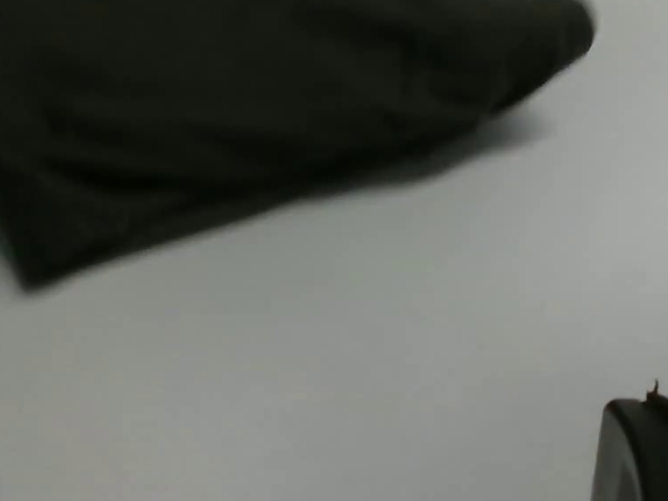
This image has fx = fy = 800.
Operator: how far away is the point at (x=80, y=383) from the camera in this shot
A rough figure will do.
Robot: 37 centimeters.
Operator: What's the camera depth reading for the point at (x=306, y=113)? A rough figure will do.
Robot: 46 centimeters.
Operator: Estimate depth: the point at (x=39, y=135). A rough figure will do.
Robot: 40 centimeters.
